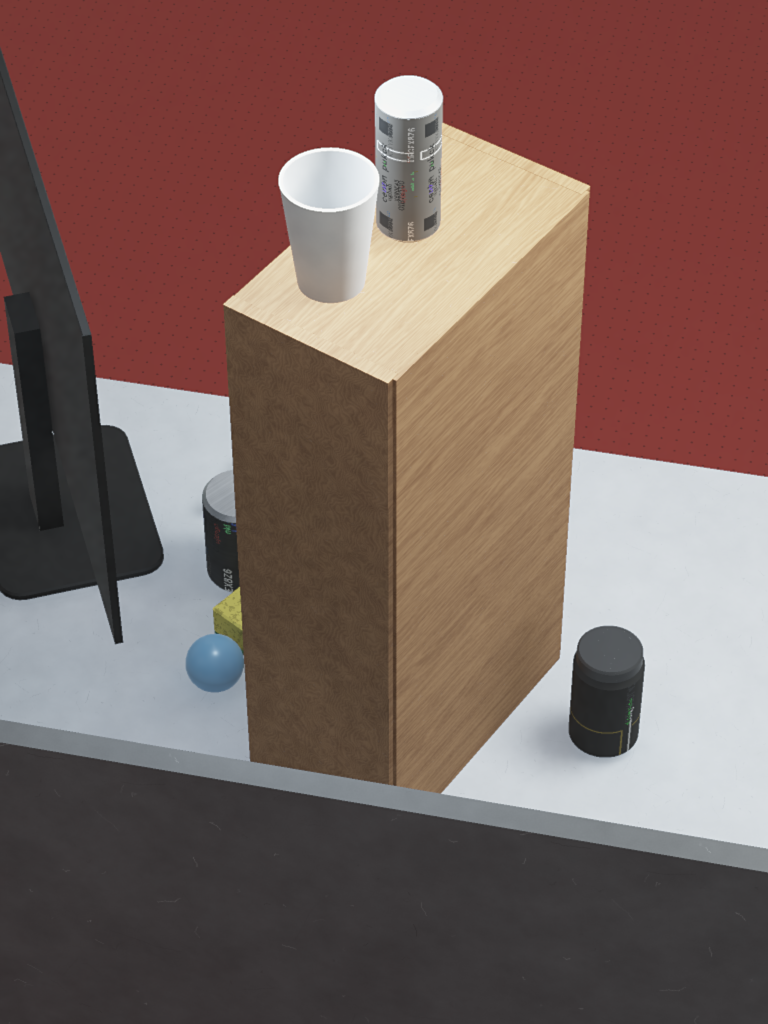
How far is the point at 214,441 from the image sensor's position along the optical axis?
2.975 meters

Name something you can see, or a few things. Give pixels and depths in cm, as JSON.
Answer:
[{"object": "can", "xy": [408, 158], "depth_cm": 223.1}, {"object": "jar", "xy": [606, 691], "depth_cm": 259.8}]

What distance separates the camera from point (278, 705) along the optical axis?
2564mm

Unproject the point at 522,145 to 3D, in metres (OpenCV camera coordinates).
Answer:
(0.232, -0.613, 4.718)

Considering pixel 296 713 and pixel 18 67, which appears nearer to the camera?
pixel 296 713

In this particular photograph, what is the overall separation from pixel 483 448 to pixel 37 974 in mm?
577

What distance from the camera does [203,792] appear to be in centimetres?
197.6

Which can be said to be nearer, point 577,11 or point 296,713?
point 296,713

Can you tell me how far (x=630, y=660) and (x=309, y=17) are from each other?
260.6 cm

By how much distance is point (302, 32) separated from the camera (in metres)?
4.941

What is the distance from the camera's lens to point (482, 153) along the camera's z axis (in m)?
2.380

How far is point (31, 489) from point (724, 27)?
2434 millimetres

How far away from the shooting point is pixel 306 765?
8.524 feet

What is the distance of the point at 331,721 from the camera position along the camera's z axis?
2.527m

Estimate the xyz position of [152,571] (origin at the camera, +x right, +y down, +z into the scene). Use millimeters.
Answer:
(-233, 60, 2839)

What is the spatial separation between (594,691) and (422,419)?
45.3 cm

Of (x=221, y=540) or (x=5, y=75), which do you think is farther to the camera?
(x=221, y=540)

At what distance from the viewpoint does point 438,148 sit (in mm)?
2243
